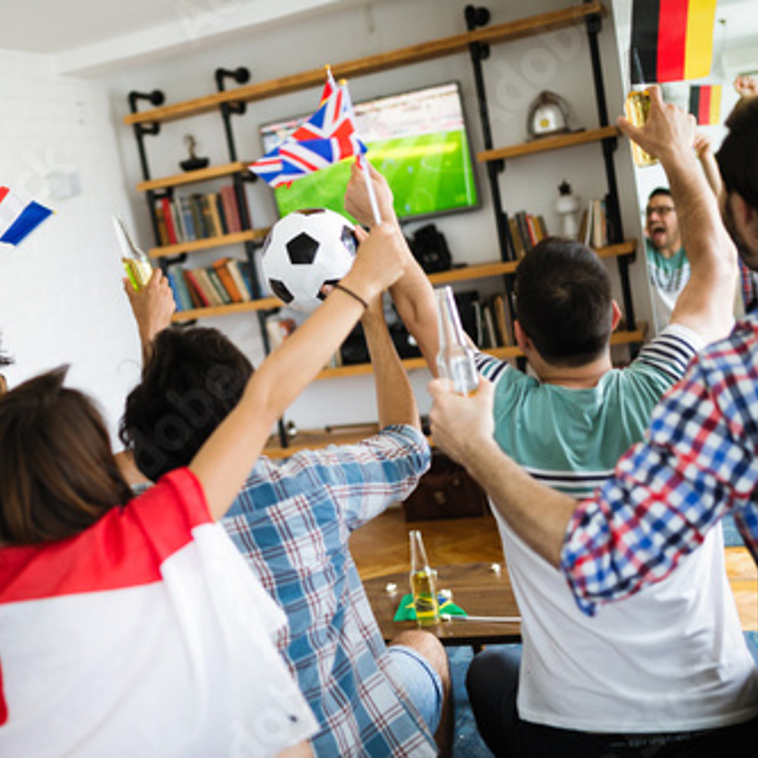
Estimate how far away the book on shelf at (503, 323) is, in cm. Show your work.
Endpoints: (499, 293), (505, 347)
Actual span ≈ 27.6 cm
Apparent span = √((505 − 499)² + (347 − 293)²) = 54 px
Focal length ≈ 960 px
Depth = focal length × actual span ÷ apparent span = 960 × 27.6 ÷ 54 = 490.7 cm
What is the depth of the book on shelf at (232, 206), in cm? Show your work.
Endpoints: (226, 185), (234, 233)
Actual span ≈ 27.6 cm
Apparent span = √((234 − 226)² + (233 − 185)²) = 49 px
Depth = focal length × actual span ÷ apparent span = 960 × 27.6 ÷ 49 = 540.7 cm
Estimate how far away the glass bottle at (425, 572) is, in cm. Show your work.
Endpoints: (415, 529), (427, 625)
Actual span ≈ 24.0 cm
Apparent span = √((427 − 415)² + (625 − 529)²) = 97 px
Depth = focal length × actual span ÷ apparent span = 960 × 24.0 ÷ 97 = 237.5 cm
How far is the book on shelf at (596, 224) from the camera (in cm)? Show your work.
Endpoints: (594, 199), (594, 249)
Actual span ≈ 24.1 cm
Apparent span = 249 − 199 = 50 px
Depth = focal length × actual span ÷ apparent span = 960 × 24.1 ÷ 50 = 462.7 cm
